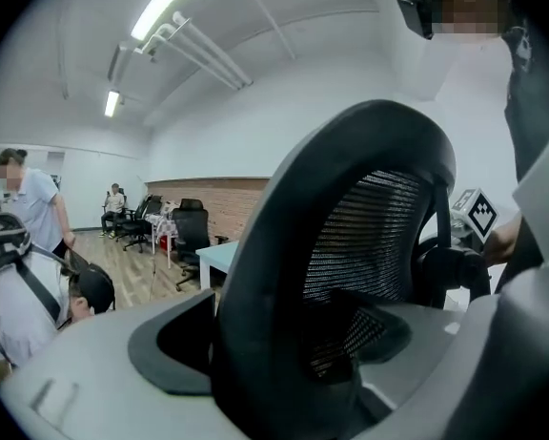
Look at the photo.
the spot at pixel (326,94) vs the spot at pixel (244,150), which is further away the spot at pixel (244,150)
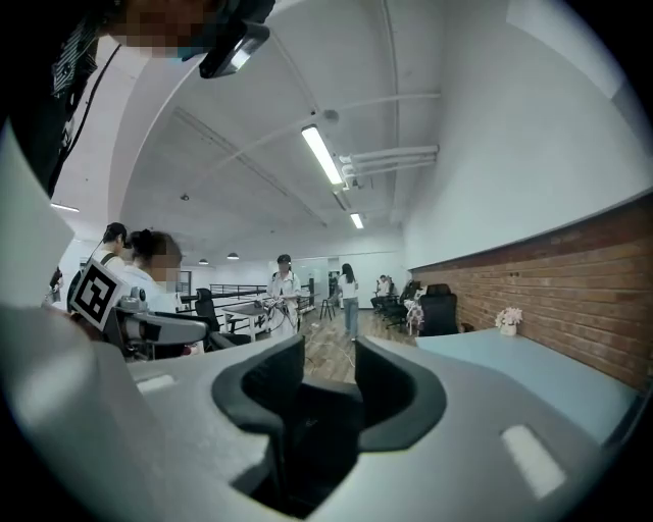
the spot at pixel (379,257) vs the spot at pixel (441,229), which is further away the spot at pixel (379,257)
